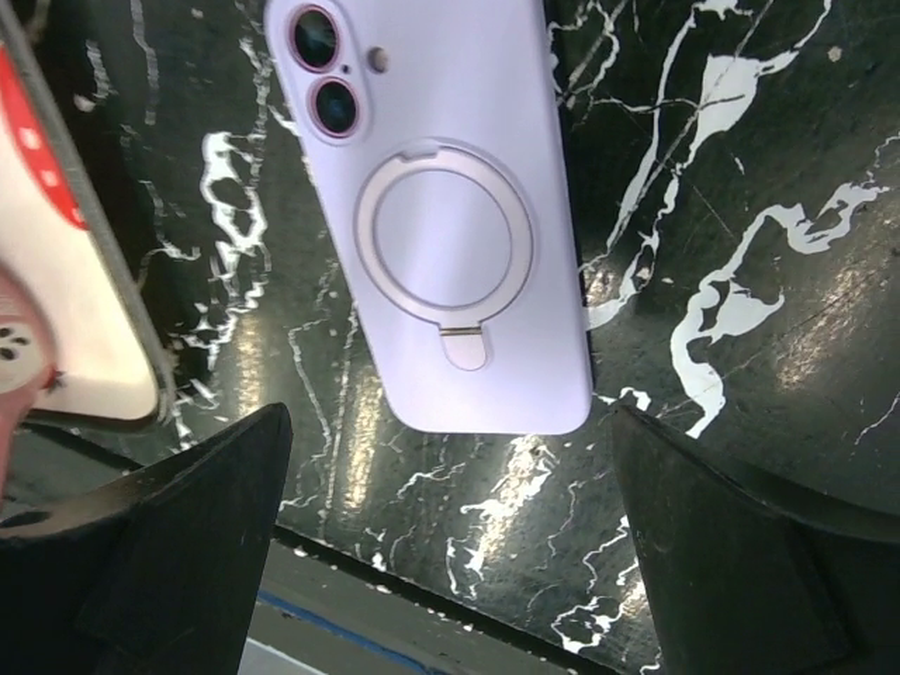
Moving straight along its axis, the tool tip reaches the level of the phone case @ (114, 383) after 8 cm.
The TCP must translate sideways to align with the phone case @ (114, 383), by 16 cm to the left.
